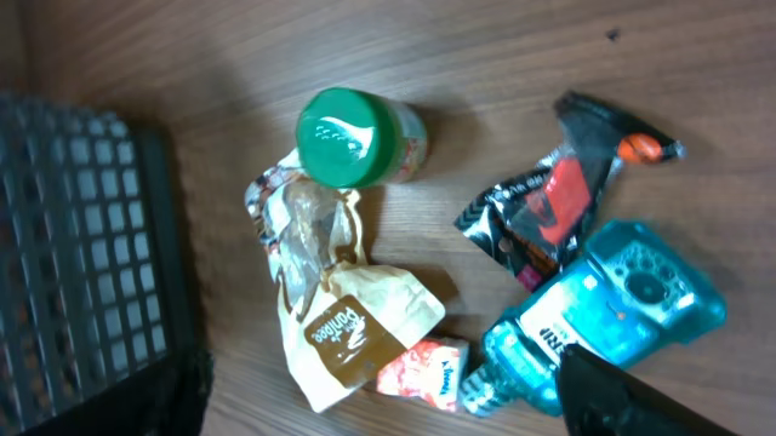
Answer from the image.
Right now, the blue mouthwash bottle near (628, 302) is nineteen centimetres from the gripper tips.
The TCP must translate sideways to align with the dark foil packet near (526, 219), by ten centimetres right.
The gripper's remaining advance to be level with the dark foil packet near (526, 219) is seventeen centimetres.
